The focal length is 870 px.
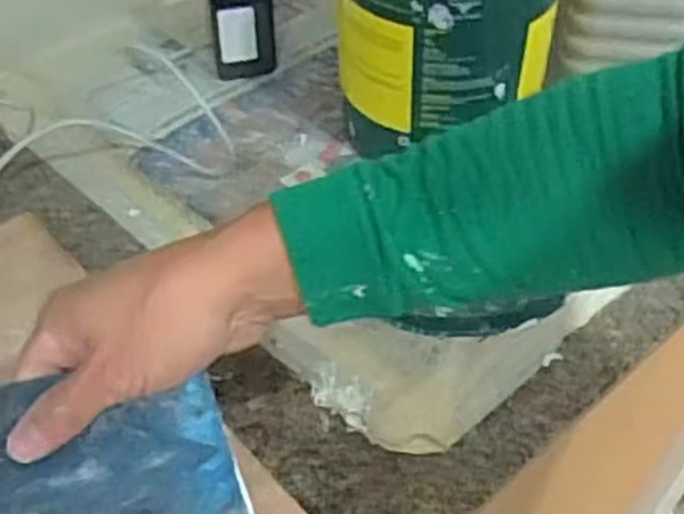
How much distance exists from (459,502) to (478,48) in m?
0.308

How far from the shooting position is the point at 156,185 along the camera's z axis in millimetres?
711

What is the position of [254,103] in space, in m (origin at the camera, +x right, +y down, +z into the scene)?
(-0.075, -0.131, 0.770)

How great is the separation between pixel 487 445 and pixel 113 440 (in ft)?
0.852

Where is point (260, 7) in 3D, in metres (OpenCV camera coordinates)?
(-0.068, -0.205, 0.749)

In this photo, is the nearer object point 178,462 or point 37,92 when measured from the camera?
point 178,462

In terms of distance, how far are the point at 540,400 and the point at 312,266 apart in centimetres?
26.5

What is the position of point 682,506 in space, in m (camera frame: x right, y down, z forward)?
(0.586, 0.430, 1.455)

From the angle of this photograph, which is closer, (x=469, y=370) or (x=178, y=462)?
(x=178, y=462)

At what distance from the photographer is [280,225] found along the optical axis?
0.399m

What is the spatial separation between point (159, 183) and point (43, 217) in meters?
0.096

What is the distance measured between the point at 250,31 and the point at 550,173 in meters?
0.431

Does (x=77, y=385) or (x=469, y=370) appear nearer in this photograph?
(x=77, y=385)

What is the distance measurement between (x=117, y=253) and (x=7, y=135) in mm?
180

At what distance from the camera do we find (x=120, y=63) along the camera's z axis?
2.569 ft

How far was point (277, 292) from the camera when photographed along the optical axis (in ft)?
1.334

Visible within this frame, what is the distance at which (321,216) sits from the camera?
0.397 metres

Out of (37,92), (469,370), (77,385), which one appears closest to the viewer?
(77,385)

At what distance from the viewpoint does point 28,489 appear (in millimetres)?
412

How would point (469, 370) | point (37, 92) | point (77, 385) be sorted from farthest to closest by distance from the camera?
point (37, 92) → point (469, 370) → point (77, 385)

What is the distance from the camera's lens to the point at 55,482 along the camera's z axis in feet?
1.358

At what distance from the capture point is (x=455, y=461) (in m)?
0.561

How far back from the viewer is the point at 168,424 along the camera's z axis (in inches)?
16.63
